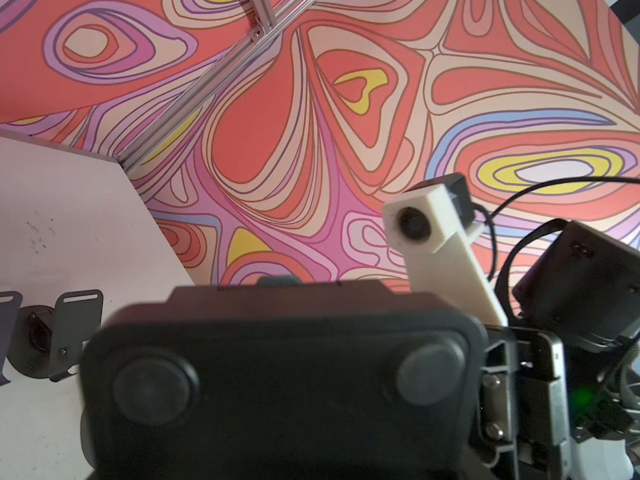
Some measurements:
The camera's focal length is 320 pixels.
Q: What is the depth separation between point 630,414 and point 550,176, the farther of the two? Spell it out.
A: four hundred fifty-five millimetres
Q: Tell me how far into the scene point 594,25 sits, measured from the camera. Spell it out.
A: six hundred sixty-three millimetres
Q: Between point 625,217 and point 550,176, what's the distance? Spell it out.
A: one hundred forty-two millimetres
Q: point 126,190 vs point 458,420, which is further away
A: point 126,190
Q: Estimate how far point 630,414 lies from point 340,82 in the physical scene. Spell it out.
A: six hundred fifty millimetres
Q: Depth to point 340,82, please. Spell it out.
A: seven hundred three millimetres
